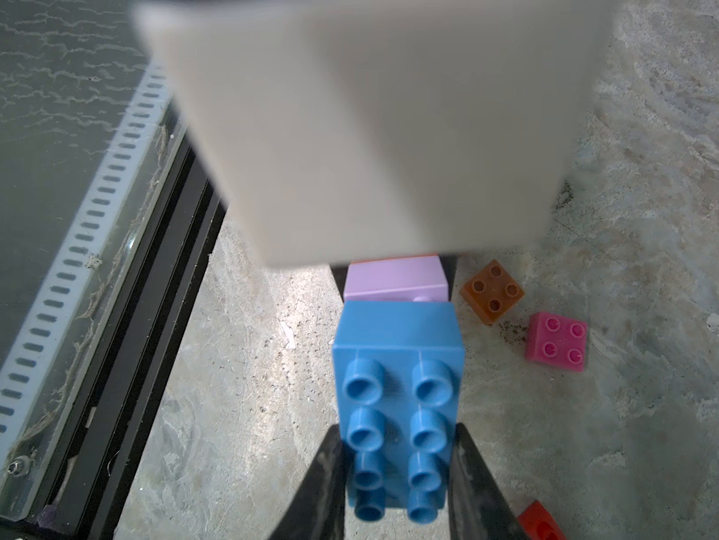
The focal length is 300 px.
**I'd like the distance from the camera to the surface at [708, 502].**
It's roughly 0.166 m from the lens.

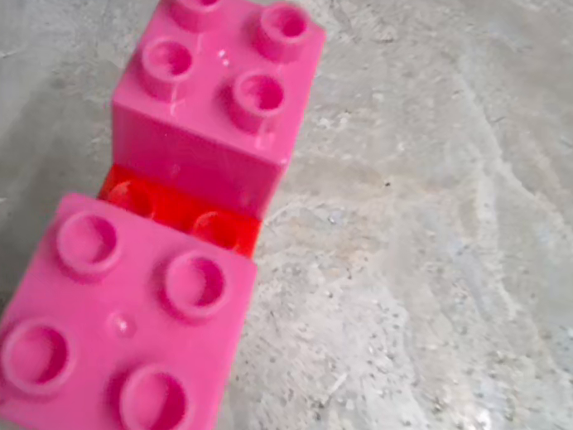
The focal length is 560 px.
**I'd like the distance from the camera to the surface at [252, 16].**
It's roughly 0.099 m from the lens.

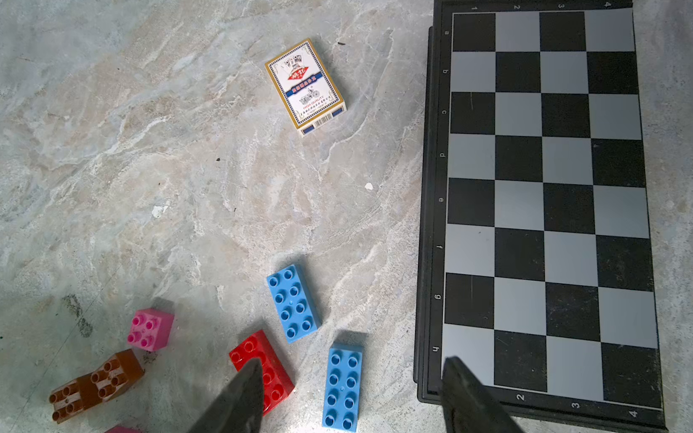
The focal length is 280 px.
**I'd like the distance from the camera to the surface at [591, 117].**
It's roughly 0.245 m from the lens.

